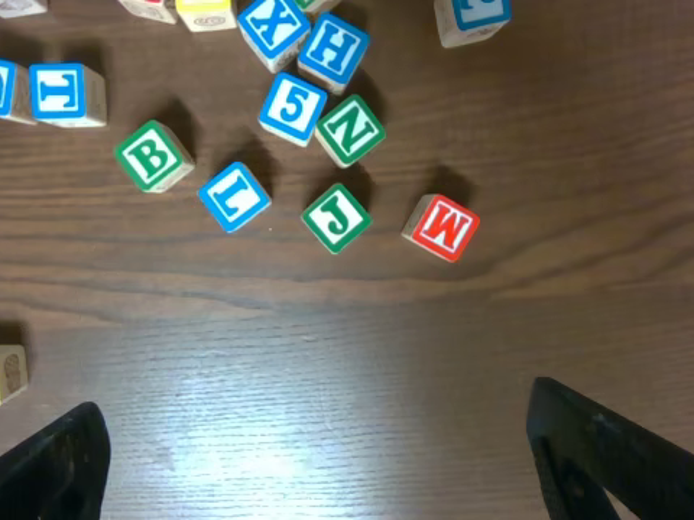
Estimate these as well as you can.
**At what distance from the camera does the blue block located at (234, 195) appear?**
0.266 meters

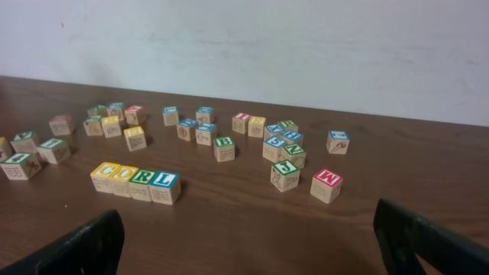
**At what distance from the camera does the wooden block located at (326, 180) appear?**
0.331 meters

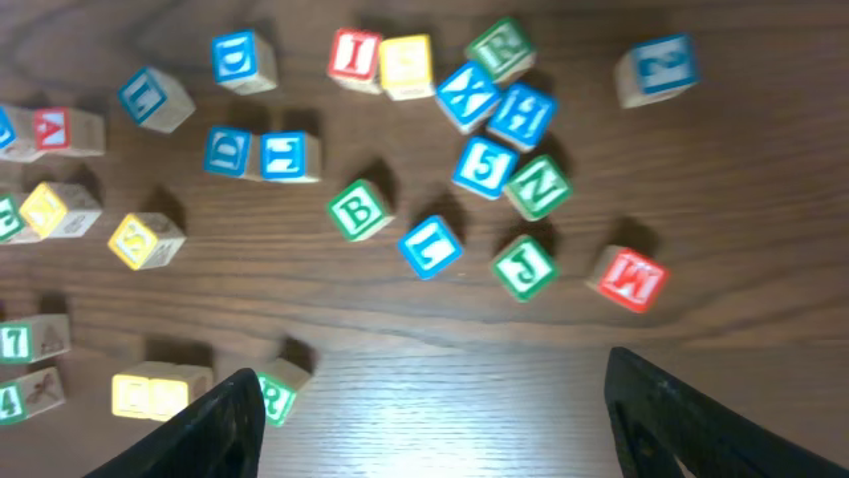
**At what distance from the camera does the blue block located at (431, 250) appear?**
0.270 meters

